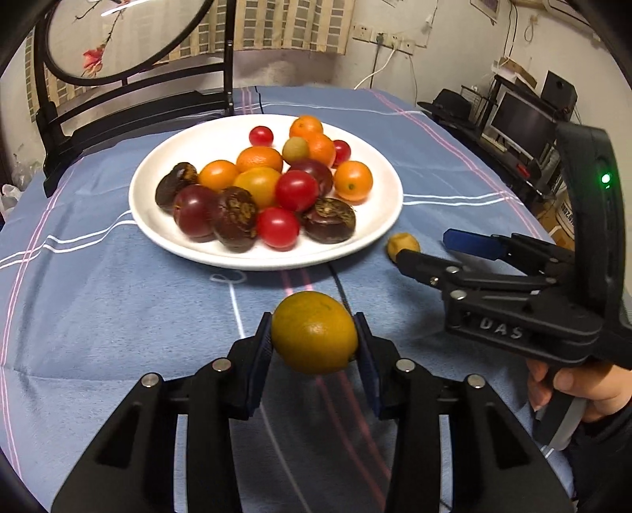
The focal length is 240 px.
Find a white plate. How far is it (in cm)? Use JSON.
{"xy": [222, 137], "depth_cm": 25.8}
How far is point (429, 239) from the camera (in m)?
0.210
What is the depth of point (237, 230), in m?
0.146
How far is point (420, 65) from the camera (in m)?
0.863
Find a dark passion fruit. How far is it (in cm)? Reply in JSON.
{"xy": [183, 175], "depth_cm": 15.8}
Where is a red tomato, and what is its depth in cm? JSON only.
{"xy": [277, 225], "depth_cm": 15.8}
